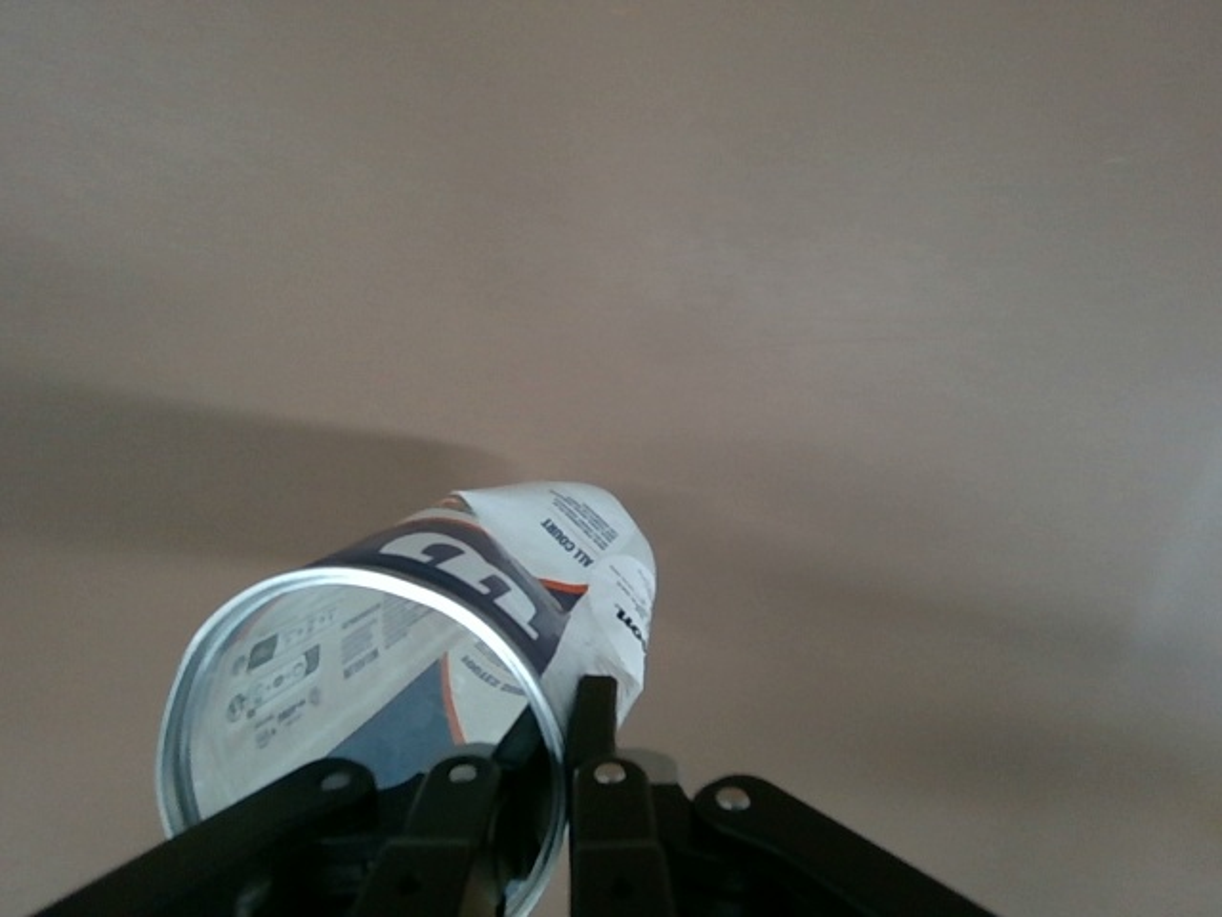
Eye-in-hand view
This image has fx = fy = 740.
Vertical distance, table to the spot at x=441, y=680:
223 mm
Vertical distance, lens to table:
400 mm
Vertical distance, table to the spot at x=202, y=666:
247 mm
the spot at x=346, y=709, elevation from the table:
234 mm
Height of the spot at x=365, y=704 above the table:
232 mm
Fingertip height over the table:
258 mm
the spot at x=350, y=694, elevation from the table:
232 mm
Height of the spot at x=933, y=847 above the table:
0 mm
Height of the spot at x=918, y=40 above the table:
0 mm
